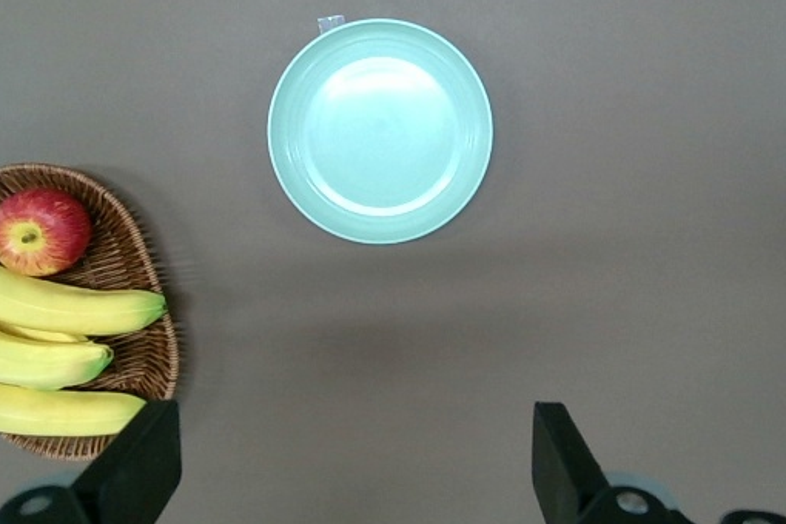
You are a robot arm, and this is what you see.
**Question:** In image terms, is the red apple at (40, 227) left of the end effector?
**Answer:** yes

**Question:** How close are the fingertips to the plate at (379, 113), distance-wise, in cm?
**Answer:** 39.9 cm

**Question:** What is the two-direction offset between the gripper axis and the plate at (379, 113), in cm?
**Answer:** left by 0.5 cm, up by 9.7 cm

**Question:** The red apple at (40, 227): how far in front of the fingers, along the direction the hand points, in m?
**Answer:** 0.336 m

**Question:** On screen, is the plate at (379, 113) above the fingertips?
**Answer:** yes

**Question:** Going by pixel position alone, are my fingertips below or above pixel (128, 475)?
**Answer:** above

